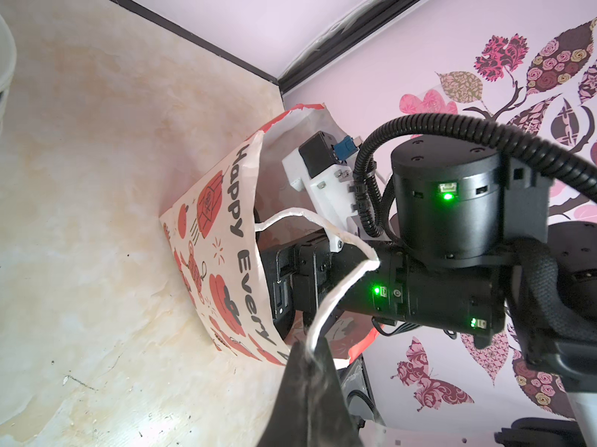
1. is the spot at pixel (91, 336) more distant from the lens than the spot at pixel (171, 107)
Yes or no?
no
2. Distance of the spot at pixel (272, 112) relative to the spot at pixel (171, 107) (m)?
~0.290 m
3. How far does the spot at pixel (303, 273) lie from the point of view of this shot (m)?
~0.186 m
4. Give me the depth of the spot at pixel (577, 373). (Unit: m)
~0.117 m
